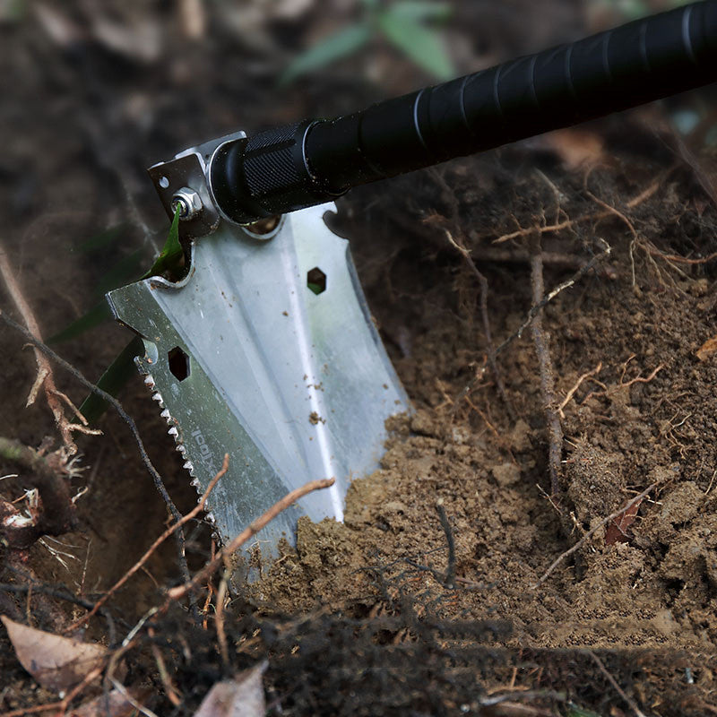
- the textured grip section @ x=264, y=175 depth (centimetres): 53
- closest to lens, the stainless steel blade @ x=266, y=368 or the green leaf @ x=327, y=51: stainless steel blade
- sensor-to-brown leaf @ x=575, y=147 distance (centimetres): 62
- the spot at pixel x=403, y=281 depth (from camera) (centimetres): 65
- range to the spot at pixel x=560, y=480 (centimetres): 54
- the exposed root @ x=545, y=372 z distance from camera (centimetres): 57
